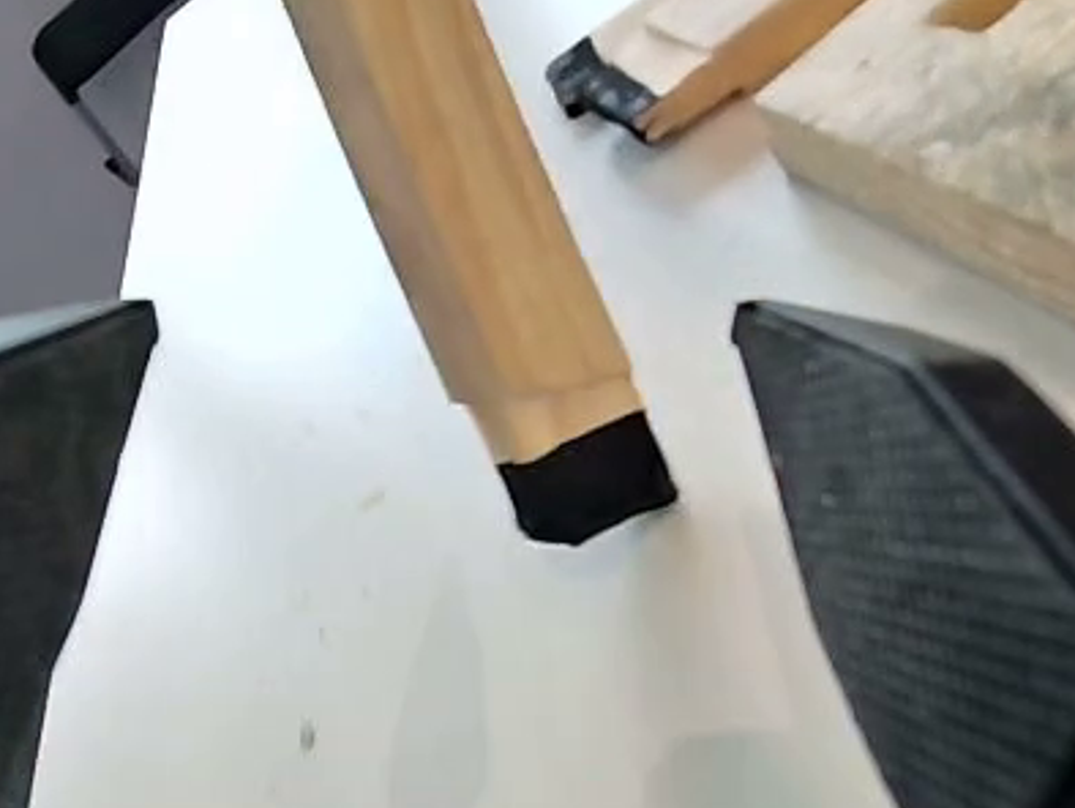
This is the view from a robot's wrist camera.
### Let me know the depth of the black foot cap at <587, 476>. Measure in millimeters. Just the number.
153

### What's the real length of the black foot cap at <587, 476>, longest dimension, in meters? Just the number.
0.030

